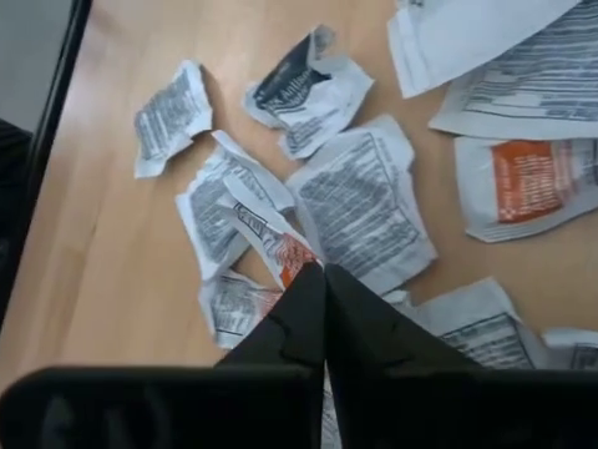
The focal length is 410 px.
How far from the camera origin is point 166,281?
0.18m

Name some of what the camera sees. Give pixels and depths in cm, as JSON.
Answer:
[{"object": "sachet", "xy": [270, 243], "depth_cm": 14.3}, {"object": "packets", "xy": [358, 206], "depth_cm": 12.8}]

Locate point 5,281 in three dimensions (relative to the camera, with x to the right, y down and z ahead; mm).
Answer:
(-208, 40, 275)

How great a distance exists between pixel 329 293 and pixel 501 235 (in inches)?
1.98

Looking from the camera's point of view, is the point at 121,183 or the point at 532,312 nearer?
the point at 532,312

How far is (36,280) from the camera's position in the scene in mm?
253

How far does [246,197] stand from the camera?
0.513ft

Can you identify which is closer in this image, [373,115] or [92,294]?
[373,115]

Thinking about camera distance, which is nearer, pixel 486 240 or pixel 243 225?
pixel 486 240

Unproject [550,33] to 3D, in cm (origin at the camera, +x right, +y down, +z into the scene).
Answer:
(6.3, -4.8, 10.3)

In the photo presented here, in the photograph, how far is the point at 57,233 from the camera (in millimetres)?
248

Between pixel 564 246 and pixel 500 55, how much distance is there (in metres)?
0.05

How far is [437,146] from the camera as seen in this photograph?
0.394 feet

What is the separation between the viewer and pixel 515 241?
105 millimetres

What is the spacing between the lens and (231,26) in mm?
191

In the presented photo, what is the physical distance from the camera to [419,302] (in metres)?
0.11

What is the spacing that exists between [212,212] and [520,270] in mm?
113

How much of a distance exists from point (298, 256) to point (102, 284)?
12.8 cm
